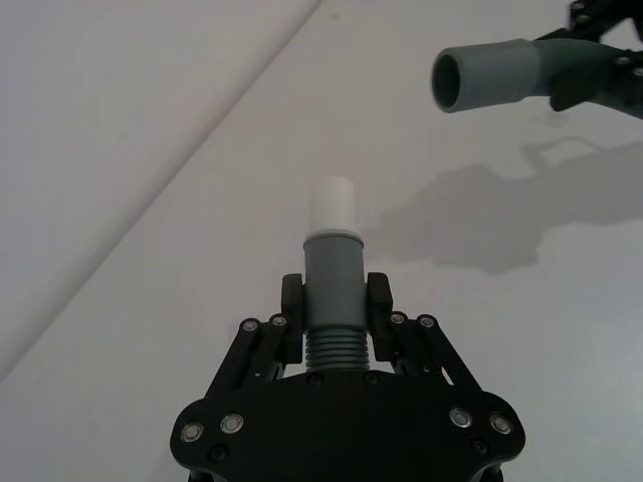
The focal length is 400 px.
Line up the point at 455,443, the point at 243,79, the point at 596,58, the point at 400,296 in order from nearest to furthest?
the point at 455,443
the point at 596,58
the point at 400,296
the point at 243,79

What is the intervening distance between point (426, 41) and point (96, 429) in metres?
0.421

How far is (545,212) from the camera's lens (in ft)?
0.874

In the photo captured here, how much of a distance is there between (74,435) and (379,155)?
0.840 feet

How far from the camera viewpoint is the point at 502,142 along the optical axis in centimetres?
30.8

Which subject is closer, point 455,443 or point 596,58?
point 455,443

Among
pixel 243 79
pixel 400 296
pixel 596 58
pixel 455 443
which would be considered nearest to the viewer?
pixel 455 443

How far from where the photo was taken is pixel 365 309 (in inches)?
5.73

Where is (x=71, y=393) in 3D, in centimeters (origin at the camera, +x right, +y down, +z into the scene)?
(-13.0, 7.9, 20.4)

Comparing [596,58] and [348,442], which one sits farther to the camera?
[596,58]

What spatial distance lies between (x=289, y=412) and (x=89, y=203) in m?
0.230

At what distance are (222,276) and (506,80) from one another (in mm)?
181

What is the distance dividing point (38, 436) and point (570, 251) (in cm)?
31.5

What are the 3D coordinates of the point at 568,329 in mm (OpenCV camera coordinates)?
(138, 49, 218)

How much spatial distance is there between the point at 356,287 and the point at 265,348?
0.129ft

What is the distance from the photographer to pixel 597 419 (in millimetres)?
191

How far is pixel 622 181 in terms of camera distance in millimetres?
281

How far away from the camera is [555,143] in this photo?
1.002 ft

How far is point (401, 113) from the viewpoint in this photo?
331 mm

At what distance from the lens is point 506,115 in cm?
32.5

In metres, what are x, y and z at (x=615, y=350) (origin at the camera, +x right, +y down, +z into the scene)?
(0.159, 0.058, 0.210)

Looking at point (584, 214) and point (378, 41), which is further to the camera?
point (378, 41)

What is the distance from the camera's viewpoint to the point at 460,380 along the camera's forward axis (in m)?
0.116
